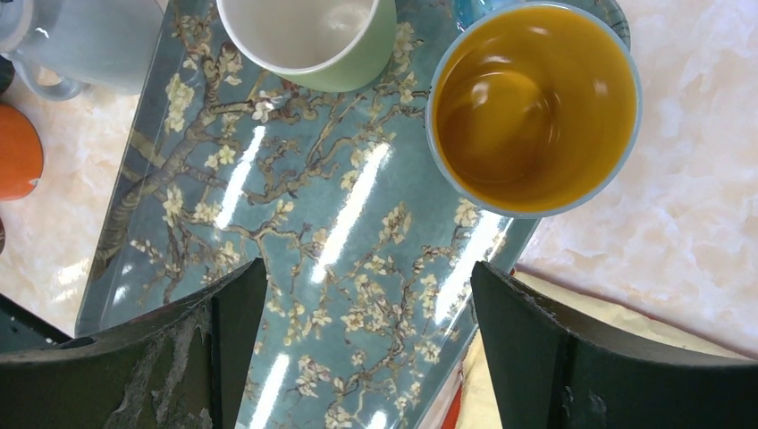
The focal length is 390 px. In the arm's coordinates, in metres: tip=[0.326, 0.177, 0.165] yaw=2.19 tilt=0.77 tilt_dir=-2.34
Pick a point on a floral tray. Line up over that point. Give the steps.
Floral tray: at (277, 172)
Going straight down, the gripper lands at: (406, 223)
Offset right in the picture ≈ -0.100 m
Offset up in the picture ≈ 0.038 m
Picture right, in the arm's axes = (cos(yaw), sin(yaw)) = (cos(2.19), sin(2.19)) = (-0.580, 0.814)
Picture up, in the arm's axes = (-sin(yaw), cos(yaw)) = (-0.814, -0.580)
Move = offset right * picture right + offset up * picture up = -0.100 * (-0.580, 0.814) + 0.038 * (-0.814, -0.580) = (0.027, -0.103) m
New position = tip + move = (0.326, 0.177) + (0.027, -0.103) = (0.353, 0.074) m
Distance to move = sqrt(0.027^2 + (-0.103)^2) = 0.106 m
Already lined up (within 0.02 m)? 0.106 >= 0.02, so no
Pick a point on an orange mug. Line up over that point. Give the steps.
Orange mug: at (20, 138)
Going straight down, the gripper lands at: (406, 223)
Offset right in the picture ≈ -0.334 m
Offset up in the picture ≈ 0.066 m
Picture right, in the arm's axes = (cos(yaw), sin(yaw)) = (cos(2.19), sin(2.19)) = (-0.580, 0.814)
Picture up, in the arm's axes = (-sin(yaw), cos(yaw)) = (-0.814, -0.580)
Move = offset right * picture right + offset up * picture up = -0.334 * (-0.580, 0.814) + 0.066 * (-0.814, -0.580) = (0.140, -0.310) m
New position = tip + move = (0.326, 0.177) + (0.140, -0.310) = (0.466, -0.133) m
Distance to move = sqrt(0.140^2 + (-0.310)^2) = 0.340 m
Already lined up (within 0.02 m)? 0.340 >= 0.02, so no
